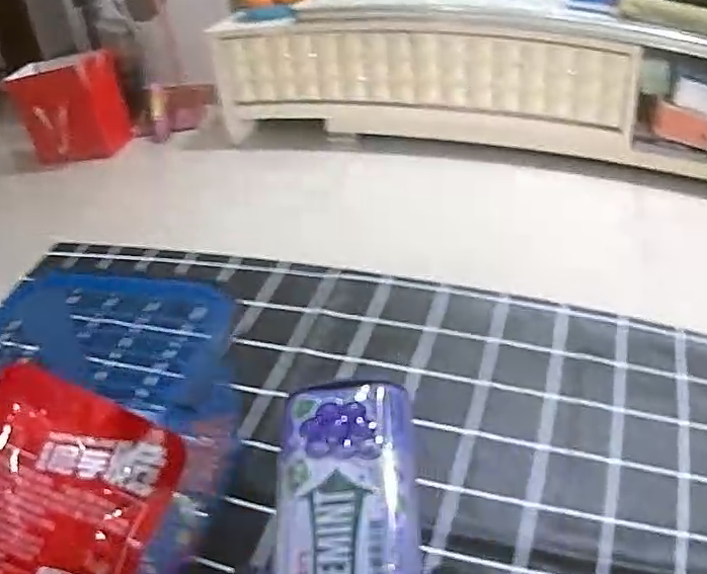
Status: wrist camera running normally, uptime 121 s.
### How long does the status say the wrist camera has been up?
121 s

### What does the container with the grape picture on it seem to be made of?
It seems to be made of plastic.

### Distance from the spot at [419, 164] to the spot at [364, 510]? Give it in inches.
62.8 inches

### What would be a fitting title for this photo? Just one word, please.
Tabletop

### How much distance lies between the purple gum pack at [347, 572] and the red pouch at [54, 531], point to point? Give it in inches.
3.7 inches

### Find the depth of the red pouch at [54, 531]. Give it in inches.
5.8 inches

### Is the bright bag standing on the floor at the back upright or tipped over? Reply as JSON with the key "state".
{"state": "upright"}

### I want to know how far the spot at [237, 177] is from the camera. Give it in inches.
67.3 inches

